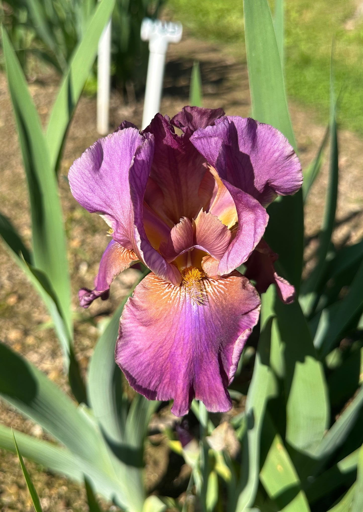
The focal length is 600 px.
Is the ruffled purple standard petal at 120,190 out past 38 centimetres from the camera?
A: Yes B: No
B: No

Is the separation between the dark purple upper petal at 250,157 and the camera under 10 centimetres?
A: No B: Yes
A: No

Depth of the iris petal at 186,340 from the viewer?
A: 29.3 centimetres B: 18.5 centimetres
A: 29.3 centimetres

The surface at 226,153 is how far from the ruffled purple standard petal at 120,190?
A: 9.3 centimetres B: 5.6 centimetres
B: 5.6 centimetres

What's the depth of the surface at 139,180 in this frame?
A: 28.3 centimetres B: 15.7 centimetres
A: 28.3 centimetres

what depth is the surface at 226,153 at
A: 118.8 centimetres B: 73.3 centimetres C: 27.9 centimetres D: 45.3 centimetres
C: 27.9 centimetres

